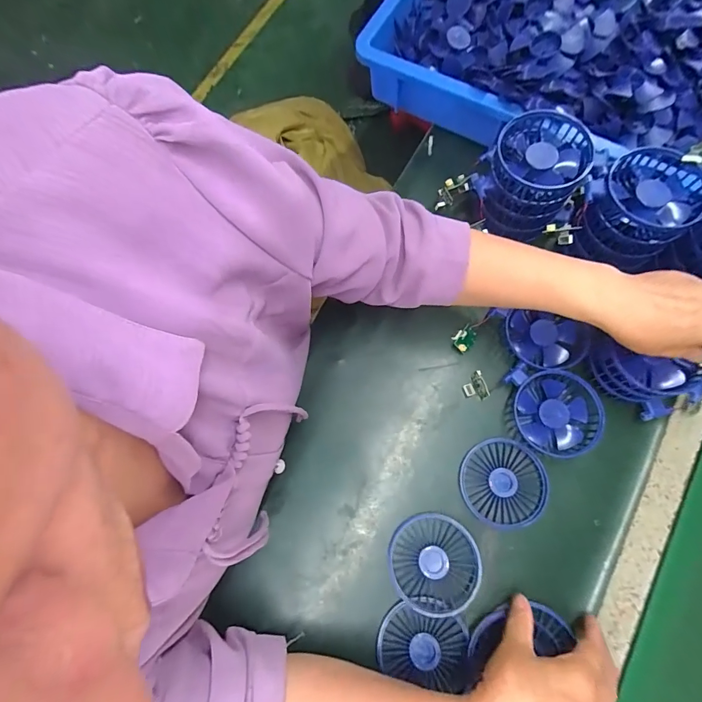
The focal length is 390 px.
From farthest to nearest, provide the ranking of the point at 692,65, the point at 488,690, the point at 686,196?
the point at 692,65 → the point at 686,196 → the point at 488,690

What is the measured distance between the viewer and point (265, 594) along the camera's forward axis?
1.288ft

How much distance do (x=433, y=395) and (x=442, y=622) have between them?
222 millimetres

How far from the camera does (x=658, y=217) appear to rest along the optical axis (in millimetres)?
376

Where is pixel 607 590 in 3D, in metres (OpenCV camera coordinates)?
(0.251, 0.235, 0.387)

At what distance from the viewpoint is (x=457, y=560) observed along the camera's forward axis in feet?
1.304

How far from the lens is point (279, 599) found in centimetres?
39.3

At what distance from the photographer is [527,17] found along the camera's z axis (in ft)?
1.546

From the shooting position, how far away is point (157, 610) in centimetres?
25.3

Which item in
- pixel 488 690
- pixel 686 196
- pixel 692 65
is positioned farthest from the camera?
pixel 692 65

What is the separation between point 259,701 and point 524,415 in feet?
1.152

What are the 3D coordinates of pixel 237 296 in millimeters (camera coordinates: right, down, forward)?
(-73, -35, 252)

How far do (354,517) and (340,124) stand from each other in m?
1.194

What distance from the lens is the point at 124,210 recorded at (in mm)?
183

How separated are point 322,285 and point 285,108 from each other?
87.7 cm

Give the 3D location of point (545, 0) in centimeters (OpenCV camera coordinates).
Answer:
(22.8, -41.1, 46.3)

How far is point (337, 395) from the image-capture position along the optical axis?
452 mm

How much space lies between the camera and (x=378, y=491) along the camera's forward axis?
16.77 inches

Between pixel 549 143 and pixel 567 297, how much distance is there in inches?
6.79

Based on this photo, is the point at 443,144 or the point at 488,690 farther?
the point at 443,144

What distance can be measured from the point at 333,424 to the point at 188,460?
254mm

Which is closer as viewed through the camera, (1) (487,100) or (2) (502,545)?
(2) (502,545)

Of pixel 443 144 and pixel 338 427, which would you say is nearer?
pixel 338 427
